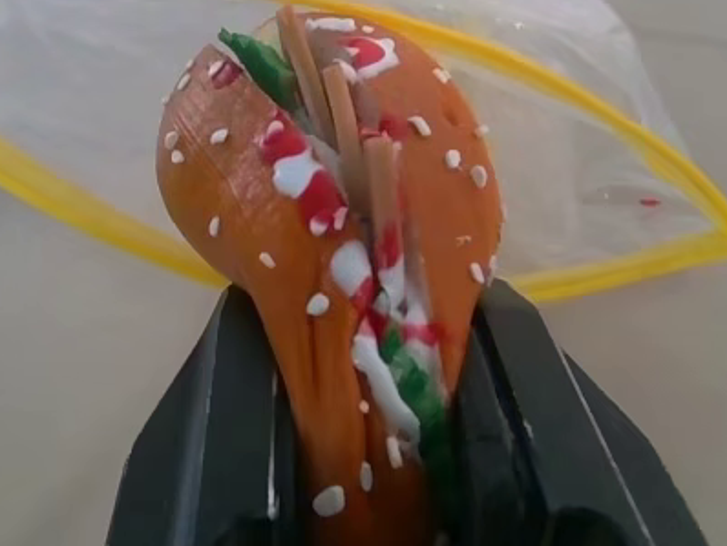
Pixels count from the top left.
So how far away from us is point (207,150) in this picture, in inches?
Approximately 3.1in.
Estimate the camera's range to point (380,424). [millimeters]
64mm or so.
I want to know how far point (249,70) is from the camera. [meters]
It's 0.081m away.
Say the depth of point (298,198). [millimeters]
About 68mm.
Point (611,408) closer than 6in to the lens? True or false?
true
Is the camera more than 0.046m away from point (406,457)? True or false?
true
